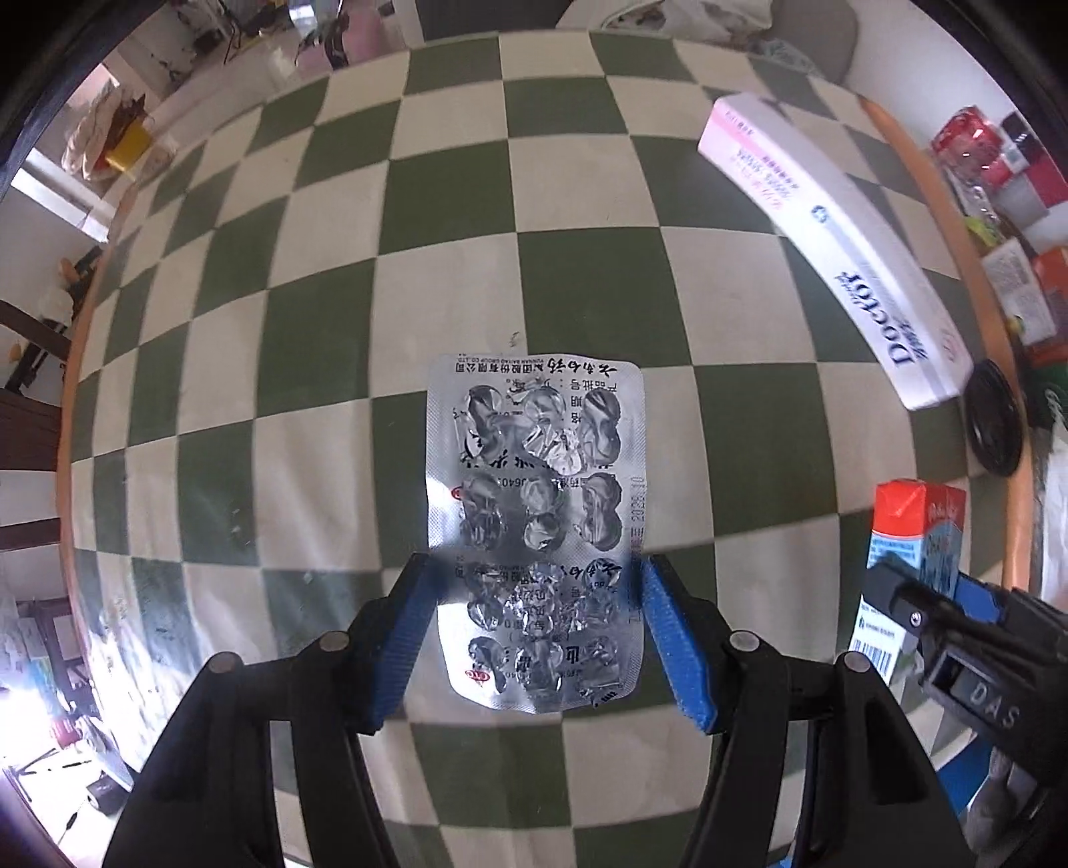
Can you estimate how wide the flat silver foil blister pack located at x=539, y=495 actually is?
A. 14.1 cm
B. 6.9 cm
B.
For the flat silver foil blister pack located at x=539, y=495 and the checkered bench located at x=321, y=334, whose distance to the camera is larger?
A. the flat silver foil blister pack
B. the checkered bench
B.
